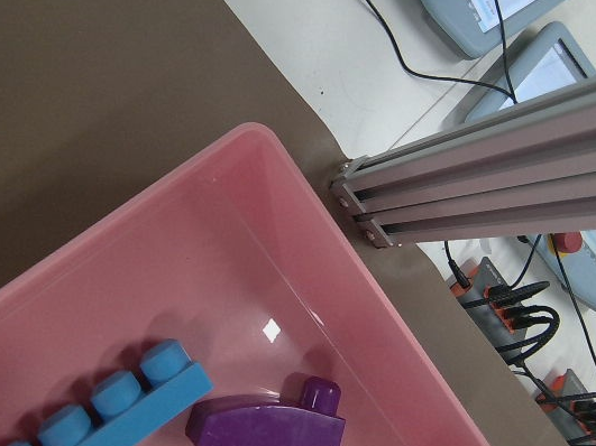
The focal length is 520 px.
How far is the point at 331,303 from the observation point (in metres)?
0.342

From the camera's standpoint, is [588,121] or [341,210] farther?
[341,210]

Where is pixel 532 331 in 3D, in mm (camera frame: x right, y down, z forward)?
(259, 120, 579)

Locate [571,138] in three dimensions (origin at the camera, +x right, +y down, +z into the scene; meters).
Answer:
(0.115, -0.036, 0.219)

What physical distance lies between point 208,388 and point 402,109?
376 millimetres

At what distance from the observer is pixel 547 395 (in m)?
0.556

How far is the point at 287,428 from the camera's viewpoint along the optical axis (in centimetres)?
33.4

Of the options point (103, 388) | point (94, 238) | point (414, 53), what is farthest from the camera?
point (414, 53)

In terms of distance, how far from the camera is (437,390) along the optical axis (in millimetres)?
307

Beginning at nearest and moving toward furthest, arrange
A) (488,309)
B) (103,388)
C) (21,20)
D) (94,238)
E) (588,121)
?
(588,121)
(94,238)
(103,388)
(21,20)
(488,309)

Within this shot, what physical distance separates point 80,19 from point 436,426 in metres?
0.351

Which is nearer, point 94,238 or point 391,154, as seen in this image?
point 94,238

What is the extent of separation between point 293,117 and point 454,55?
0.987 ft

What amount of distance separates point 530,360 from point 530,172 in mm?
435

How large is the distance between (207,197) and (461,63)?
0.390 m

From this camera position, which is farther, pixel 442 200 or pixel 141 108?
pixel 141 108

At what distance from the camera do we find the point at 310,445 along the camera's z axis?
0.339 meters

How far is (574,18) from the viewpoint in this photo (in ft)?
2.258

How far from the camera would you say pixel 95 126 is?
1.097 feet

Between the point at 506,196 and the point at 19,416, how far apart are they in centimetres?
29.9

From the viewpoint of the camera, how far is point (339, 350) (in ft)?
1.264

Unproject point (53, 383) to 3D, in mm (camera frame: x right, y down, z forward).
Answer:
(-146, 96, 311)

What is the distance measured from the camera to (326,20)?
53.6 centimetres
